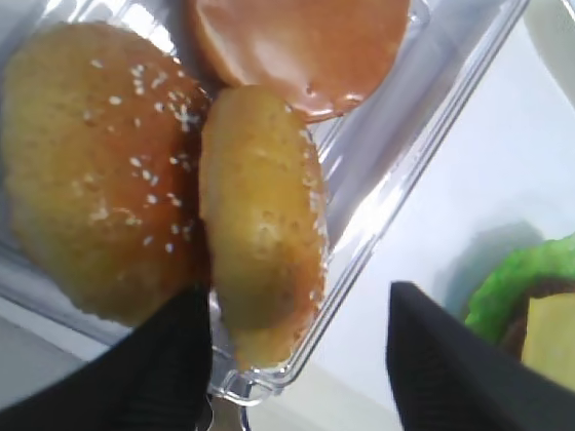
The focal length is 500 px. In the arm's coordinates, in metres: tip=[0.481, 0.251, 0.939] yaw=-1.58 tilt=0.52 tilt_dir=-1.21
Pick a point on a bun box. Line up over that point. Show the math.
Bun box: at (448, 98)
Going straight down, the gripper lands at: (270, 316)
Gap right in the image: about 0.125 m
Gap up in the image: about 0.062 m
Image right, in the arm's axes = (cos(yaw), sin(yaw)) = (cos(-1.58), sin(-1.58)) = (-0.009, -1.000)
Image up, in the arm's axes = (-sin(yaw), cos(yaw)) = (1.000, -0.009)
Move = gap right * image right + gap up * image up = 0.125 * (-0.009, -1.000) + 0.062 * (1.000, -0.009) = (0.061, -0.126) m
New position = tip + move = (0.481, 0.251) + (0.061, -0.126) = (0.542, 0.125) m
Distance to move = sqrt(0.061^2 + (-0.126)^2) = 0.140 m
Already lined up (within 0.02 m)? 0.140 >= 0.02, so no
